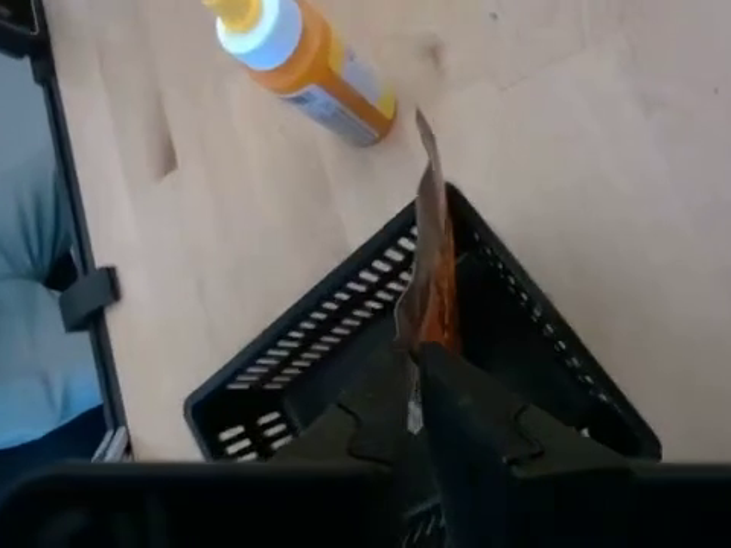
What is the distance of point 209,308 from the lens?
0.950 ft

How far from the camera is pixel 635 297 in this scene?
7.63 inches

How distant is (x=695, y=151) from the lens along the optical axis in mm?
188

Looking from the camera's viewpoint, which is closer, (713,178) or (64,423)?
(713,178)

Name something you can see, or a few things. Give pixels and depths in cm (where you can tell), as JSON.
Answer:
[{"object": "black tray", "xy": [328, 343], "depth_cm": 23.2}, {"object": "thin brown packet", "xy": [428, 250]}]

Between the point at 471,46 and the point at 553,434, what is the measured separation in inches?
8.25

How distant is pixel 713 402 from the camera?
0.592ft

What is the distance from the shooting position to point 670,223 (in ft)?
0.624

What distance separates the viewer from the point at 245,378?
222 mm

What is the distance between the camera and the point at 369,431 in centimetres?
6.5

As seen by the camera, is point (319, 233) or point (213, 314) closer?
point (319, 233)

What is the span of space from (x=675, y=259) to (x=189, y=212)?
25.5 cm

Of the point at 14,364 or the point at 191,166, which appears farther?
the point at 14,364

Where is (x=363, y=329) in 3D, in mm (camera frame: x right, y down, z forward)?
(-1, 27, 238)

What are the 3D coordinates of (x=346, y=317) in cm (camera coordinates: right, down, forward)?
(-0.9, 1.9, 22.0)

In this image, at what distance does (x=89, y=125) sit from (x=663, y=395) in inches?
14.96

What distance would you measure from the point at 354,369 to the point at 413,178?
0.318ft

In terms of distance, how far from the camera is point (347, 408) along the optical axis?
0.072m
